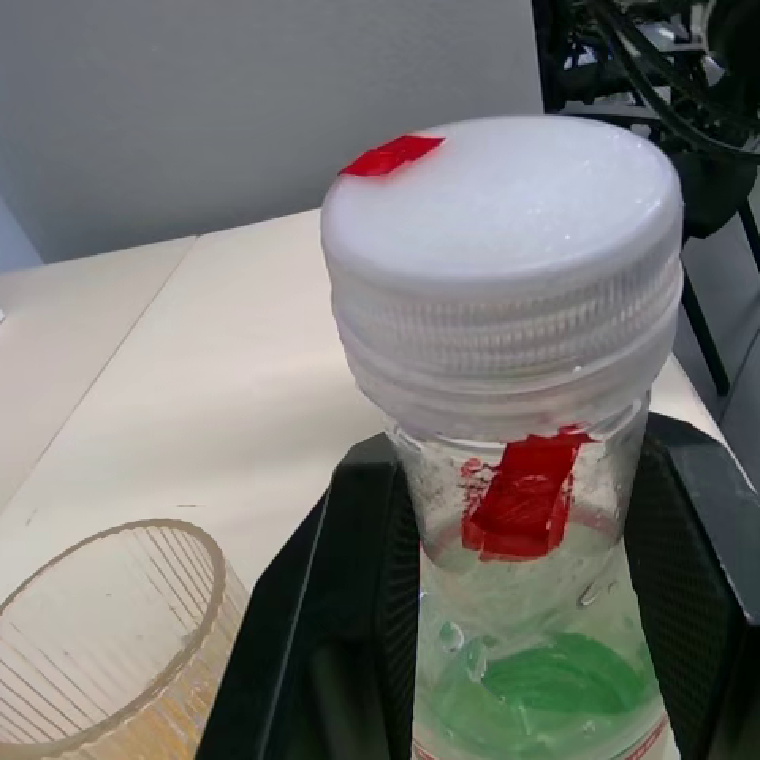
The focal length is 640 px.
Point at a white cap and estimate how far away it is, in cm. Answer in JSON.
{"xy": [507, 268], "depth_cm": 5.5}
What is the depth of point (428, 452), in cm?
6.8
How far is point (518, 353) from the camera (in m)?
0.057
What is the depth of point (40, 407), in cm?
43.5
